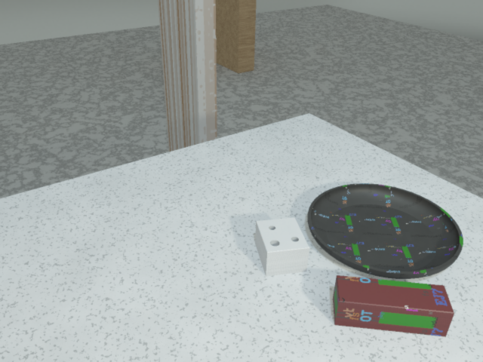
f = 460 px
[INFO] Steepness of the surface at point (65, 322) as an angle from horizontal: 0 degrees
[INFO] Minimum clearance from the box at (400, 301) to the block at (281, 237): 5.0 cm
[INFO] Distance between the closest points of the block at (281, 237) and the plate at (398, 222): 2.0 cm
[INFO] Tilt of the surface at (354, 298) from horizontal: 1 degree
